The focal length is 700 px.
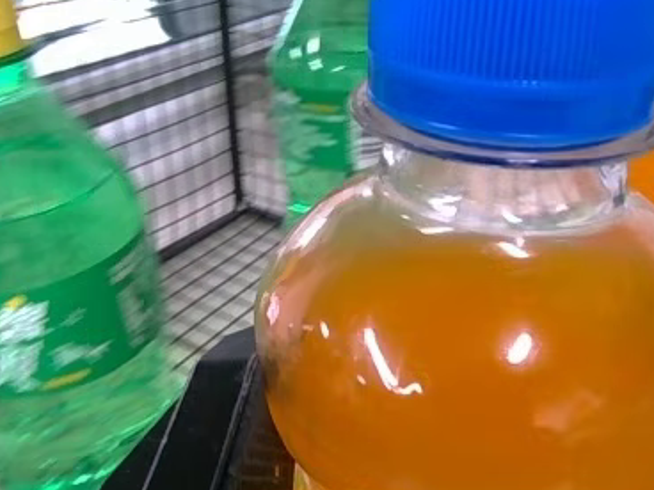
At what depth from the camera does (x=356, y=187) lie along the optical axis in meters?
0.08

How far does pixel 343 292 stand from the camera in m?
0.07

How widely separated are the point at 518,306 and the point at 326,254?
2.1 cm

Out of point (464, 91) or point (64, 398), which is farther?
point (64, 398)

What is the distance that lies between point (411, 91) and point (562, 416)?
0.03 metres

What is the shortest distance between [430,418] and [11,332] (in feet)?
0.45

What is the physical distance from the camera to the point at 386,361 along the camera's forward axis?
6.7 centimetres

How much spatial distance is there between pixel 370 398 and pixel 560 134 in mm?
30

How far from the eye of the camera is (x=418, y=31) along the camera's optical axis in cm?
6.3

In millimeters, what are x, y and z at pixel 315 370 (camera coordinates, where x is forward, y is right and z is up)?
(70, -1, -13)

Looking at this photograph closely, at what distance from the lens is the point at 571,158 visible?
0.208 ft

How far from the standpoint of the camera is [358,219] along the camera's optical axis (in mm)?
76

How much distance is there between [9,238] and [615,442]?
0.479ft

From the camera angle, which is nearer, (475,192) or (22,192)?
(475,192)

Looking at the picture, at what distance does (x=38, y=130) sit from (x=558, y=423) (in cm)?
15.3

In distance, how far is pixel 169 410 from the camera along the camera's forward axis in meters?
0.07

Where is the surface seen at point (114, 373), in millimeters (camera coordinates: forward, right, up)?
(199, -60, -37)

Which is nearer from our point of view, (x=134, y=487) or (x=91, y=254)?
(x=134, y=487)

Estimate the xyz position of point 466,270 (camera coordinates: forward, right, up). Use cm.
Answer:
(6.8, 1.4, -0.3)

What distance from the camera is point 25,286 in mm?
170

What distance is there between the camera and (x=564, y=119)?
0.06 metres
